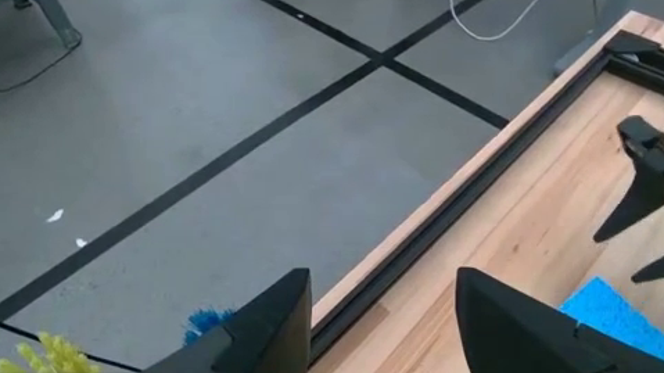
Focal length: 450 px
<question>the depth at point x=169, y=46, in metres? Roughly is fine.</question>
<answer>around 2.3 metres</answer>
<question>Tell me how far it is between point x=366, y=24 and point x=65, y=232. (in metres) Roughly is fine.</question>
<answer>around 1.7 metres</answer>
<question>Point x=180, y=327 is how far from the camera, in metres? Roughly is fine.</question>
<answer>around 1.3 metres</answer>
<question>camera to point x=366, y=24 distance pls
(in metres) Roughly is fine.</question>
<answer>around 2.3 metres</answer>
<question>How much further from the lens than point x=656, y=155 is point x=480, y=15, in metres? Roughly is fine.</question>
<answer>around 2.0 metres</answer>
<question>Depth-wise, which is further back, point x=65, y=232 or point x=200, y=350?</question>
<answer>point x=65, y=232</answer>
